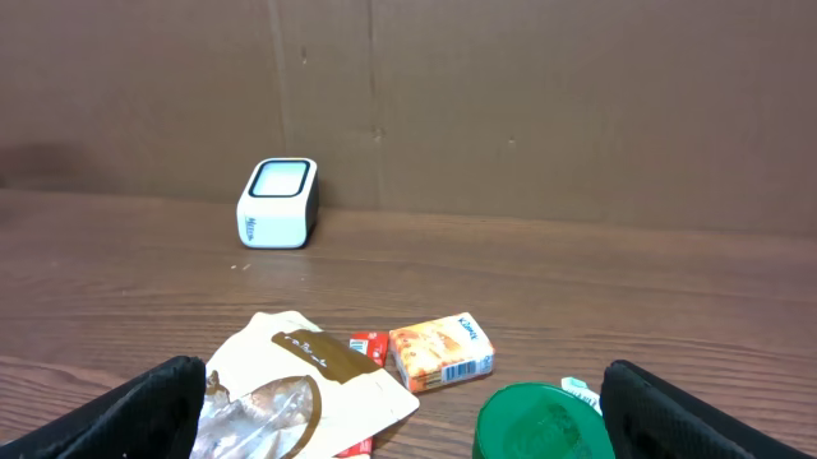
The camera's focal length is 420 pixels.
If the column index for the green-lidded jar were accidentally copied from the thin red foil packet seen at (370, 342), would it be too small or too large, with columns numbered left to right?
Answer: too small
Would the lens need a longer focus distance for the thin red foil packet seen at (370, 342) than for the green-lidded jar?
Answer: yes
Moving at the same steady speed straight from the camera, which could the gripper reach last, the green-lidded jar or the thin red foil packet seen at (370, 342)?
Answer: the thin red foil packet
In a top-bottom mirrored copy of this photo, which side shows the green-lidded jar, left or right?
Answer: right
